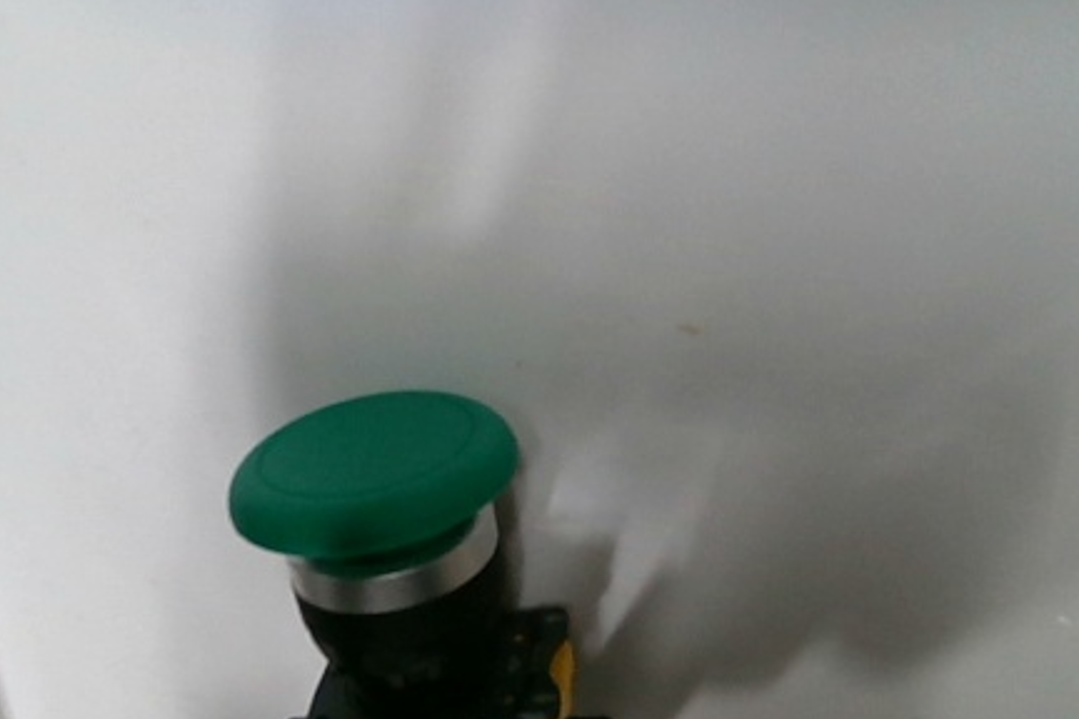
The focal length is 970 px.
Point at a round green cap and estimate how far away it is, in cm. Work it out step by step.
Location: (380, 475)
Opposite edges: (231, 513), (516, 441)
Size in the image = sqrt((516 - 231)**2 + (513 - 441)**2) = 294 px
True size ~ 4.1 cm
Distance = focal length * true size / size in the image = 970 * 4.1 / 294 = 13.5 cm
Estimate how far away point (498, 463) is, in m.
0.136
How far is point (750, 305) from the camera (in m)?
0.140
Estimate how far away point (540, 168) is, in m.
0.137
